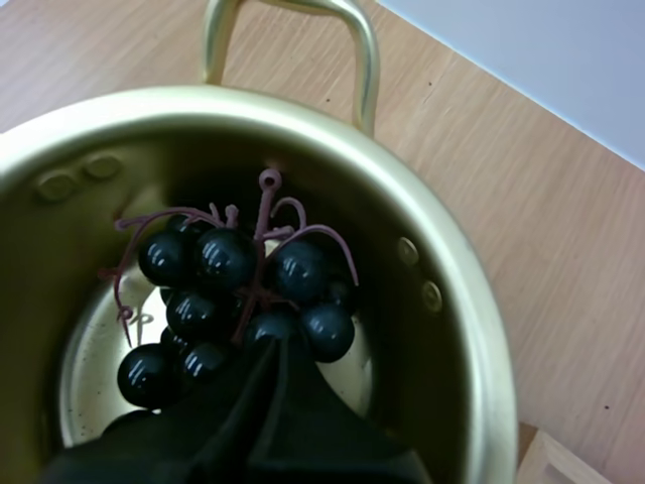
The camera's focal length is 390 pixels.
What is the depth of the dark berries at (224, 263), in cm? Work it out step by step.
Real size ≈ 2.0 cm
Edge pixels: (219, 290), (231, 229)
Size in pixels = sqrt((231 - 219)^2 + (290 - 229)^2) = 62 px
Distance = focal length * real size / size in pixels = 390 * 2.0 / 62 = 12.6 cm
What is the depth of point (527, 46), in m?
0.21
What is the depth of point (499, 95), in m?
0.21
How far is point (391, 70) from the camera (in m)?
0.21
